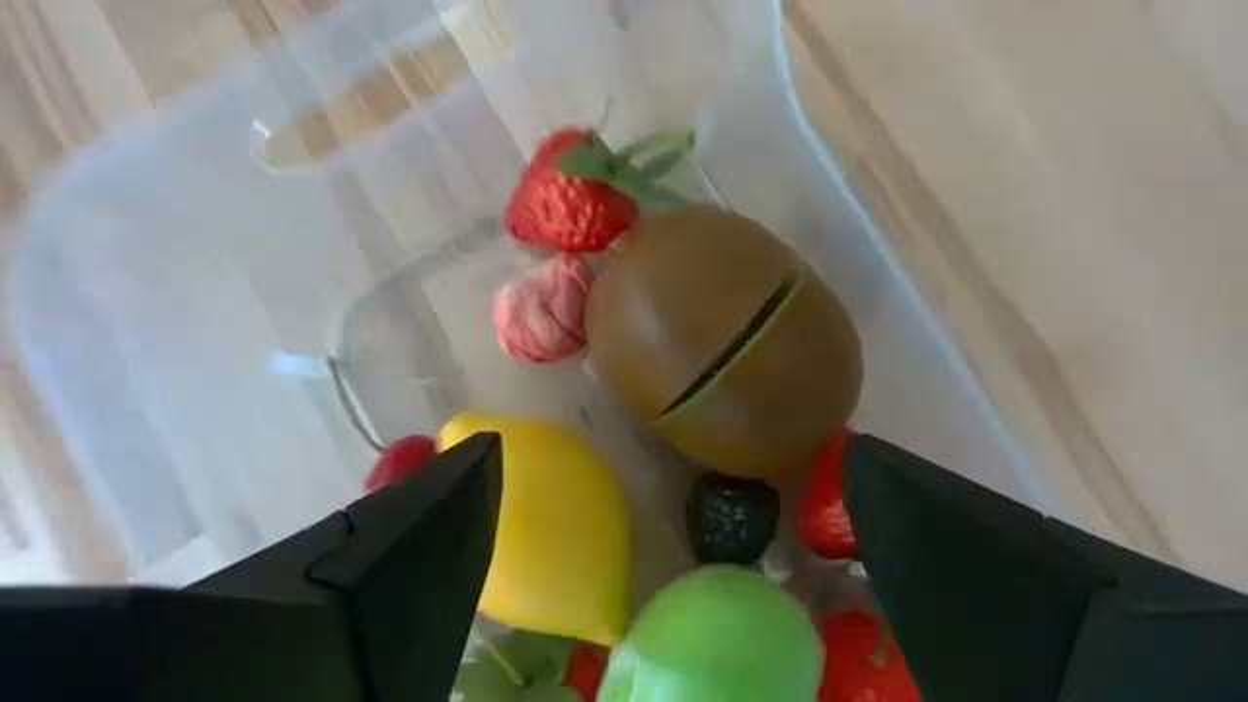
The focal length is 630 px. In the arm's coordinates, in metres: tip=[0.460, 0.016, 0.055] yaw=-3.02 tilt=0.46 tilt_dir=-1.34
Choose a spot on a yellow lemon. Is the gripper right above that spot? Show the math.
Yellow lemon: at (556, 525)
Going straight down, the gripper lands at: (683, 460)
Gap right in the picture ≈ -0.028 m
Gap up in the picture ≈ -0.014 m
Picture right, in the arm's axes = (cos(yaw), sin(yaw)) = (cos(-3.02), sin(-3.02)) = (-0.993, -0.121)
Picture up, in the arm's axes = (-sin(yaw), cos(yaw)) = (0.121, -0.993)
Move = gap right · picture right + gap up · picture up = -0.028 · (-0.993, -0.121) + (-0.014) · (0.121, -0.993) = (0.026, 0.017) m
Goal = tip + move = (0.460, 0.016) + (0.026, 0.017) = (0.486, 0.033) m
Length of the move = √(0.026² + 0.017²) = 0.031 m
Lined up (within 0.02 m)? 0.031 ≥ 0.02, so no
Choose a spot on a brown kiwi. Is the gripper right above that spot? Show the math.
Brown kiwi: at (726, 340)
Going straight down, the gripper lands at: (683, 460)
Gap right in the picture ≈ 0.008 m
Gap up in the picture ≈ 0.024 m
Picture right, in the arm's axes = (cos(yaw), sin(yaw)) = (cos(-3.02), sin(-3.02)) = (-0.993, -0.121)
Picture up, in the arm's axes = (-sin(yaw), cos(yaw)) = (0.121, -0.993)
Move = gap right · picture right + gap up · picture up = 0.008 · (-0.993, -0.121) + 0.024 · (0.121, -0.993) = (-0.005, -0.025) m
Goal = tip + move = (0.460, 0.016) + (-0.005, -0.025) = (0.455, -0.009) m
Length of the move = √((-0.005)² + (-0.025)²) = 0.025 m
Lined up (within 0.02 m)? 0.025 ≥ 0.02, so no
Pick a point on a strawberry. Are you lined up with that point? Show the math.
Strawberry: at (570, 195)
Going straight down, the gripper lands at: (683, 460)
Gap right in the picture ≈ -0.026 m
Gap up in the picture ≈ 0.061 m
Picture right, in the arm's axes = (cos(yaw), sin(yaw)) = (cos(-3.02), sin(-3.02)) = (-0.993, -0.121)
Picture up, in the arm's axes = (-sin(yaw), cos(yaw)) = (0.121, -0.993)
Move = gap right · picture right + gap up · picture up = -0.026 · (-0.993, -0.121) + 0.061 · (0.121, -0.993) = (0.033, -0.057) m
Goal = tip + move = (0.460, 0.016) + (0.033, -0.057) = (0.493, -0.041) m
Length of the move = √(0.033² + (-0.057)²) = 0.066 m
Lined up (within 0.02 m)? 0.066 ≥ 0.02, so no
